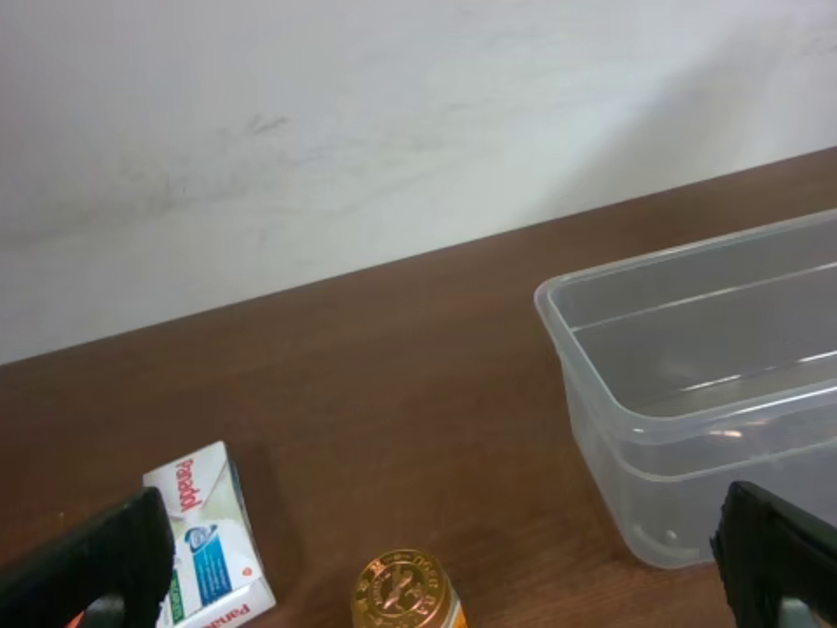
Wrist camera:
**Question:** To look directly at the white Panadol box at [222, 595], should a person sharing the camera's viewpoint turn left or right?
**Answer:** Left.

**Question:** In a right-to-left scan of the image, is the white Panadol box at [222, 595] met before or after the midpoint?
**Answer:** After.

